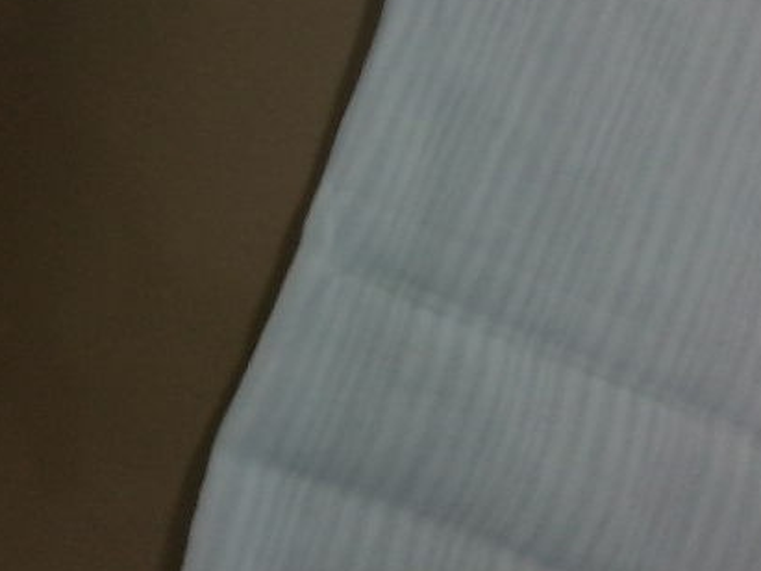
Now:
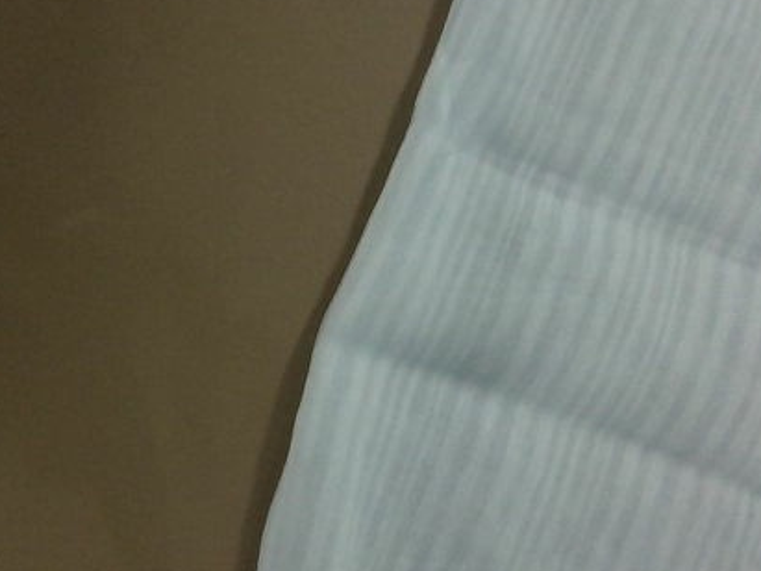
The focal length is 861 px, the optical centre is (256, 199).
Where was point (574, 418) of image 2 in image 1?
[451, 525]
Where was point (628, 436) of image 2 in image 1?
[502, 543]
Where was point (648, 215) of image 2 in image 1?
[520, 334]
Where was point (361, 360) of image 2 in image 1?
[253, 472]
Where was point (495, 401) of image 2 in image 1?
[379, 510]
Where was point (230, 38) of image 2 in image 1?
[133, 167]
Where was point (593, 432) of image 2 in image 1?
[469, 539]
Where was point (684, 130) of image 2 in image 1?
[552, 255]
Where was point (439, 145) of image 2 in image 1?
[326, 269]
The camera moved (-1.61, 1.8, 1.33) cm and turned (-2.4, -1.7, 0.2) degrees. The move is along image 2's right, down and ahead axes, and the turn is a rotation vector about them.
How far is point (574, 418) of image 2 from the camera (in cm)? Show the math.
Same point in image 1: (451, 525)
Lens distortion: small
With the camera's turn undone = (451, 525) rotated by (2.4, 1.7, -0.2) degrees = (476, 486)
Parallax in x = 476 − 574 = -98 px
Pixels from centre = 476 − 256 = 220 px
Depth = (focal length × move right − pixels from centre × move ahead) / parallax = (861 × (-1.61) − 220 × 1.33) / (-98) = (-1386.21 − 292.6) / (-98) = -1678.81 / (-98) = 17.1 cm
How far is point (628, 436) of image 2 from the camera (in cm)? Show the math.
Same point in image 1: (502, 543)
Lens distortion: small
With the camera's turn undone = (502, 543) rotated by (2.4, 1.7, -0.2) degrees = (527, 504)
Parallax in x = 527 − 628 = -101 px
Pixels from centre = 527 − 256 = 271 px
Depth = (focal length × move right − pixels from centre × move ahead) / parallax = (861 × (-1.61) − 271 × 1.33) / (-101) = (-1386.21 − 360.43) / (-101) = -1746.64 / (-101) = 17.3 cm
